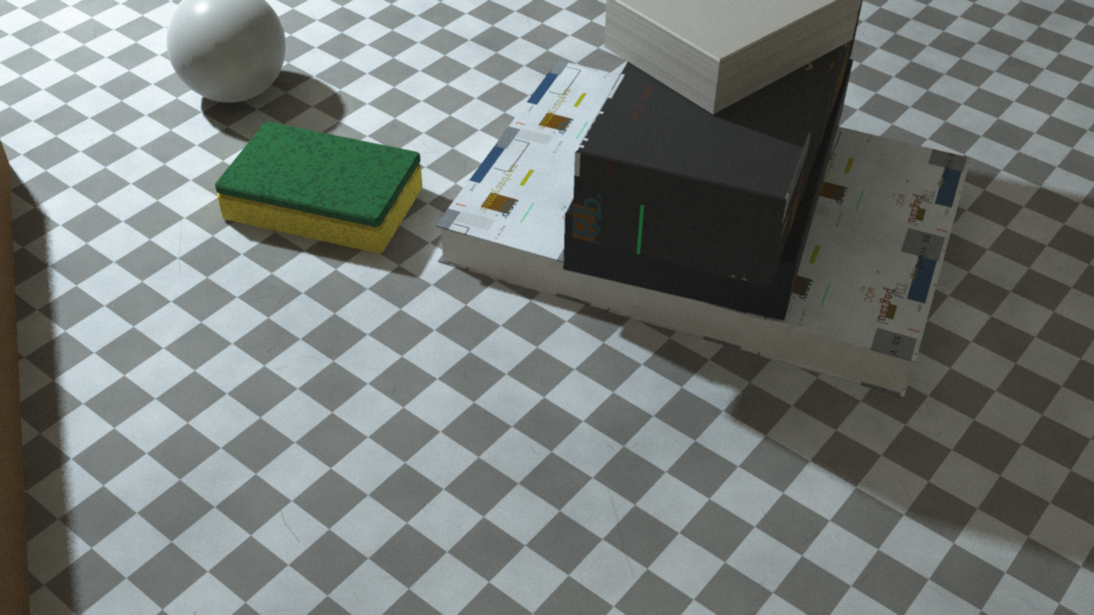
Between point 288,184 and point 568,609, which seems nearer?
point 568,609

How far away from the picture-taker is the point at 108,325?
0.59 metres

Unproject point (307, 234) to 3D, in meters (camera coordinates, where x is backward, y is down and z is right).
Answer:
(-0.635, -0.038, -0.123)

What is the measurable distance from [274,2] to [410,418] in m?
0.37

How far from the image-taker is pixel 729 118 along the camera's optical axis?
0.53 metres

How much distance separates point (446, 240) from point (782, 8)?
19.6 cm

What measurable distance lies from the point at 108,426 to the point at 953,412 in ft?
1.24

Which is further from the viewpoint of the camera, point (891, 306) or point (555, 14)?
point (555, 14)

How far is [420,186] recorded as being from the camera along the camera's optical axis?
0.66 metres

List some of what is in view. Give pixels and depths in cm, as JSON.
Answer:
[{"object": "ball", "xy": [226, 47], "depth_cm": 67.8}]

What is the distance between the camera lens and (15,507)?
49.7 cm

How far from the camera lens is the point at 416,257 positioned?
0.63m

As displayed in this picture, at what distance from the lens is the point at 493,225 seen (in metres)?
0.61

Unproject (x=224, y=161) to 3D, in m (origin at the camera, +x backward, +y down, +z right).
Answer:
(-0.685, -0.081, -0.179)

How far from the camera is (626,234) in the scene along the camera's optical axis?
1.760ft

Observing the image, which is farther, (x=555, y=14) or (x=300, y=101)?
(x=555, y=14)

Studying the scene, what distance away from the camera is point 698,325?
1.926ft

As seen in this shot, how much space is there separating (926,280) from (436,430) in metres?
0.24
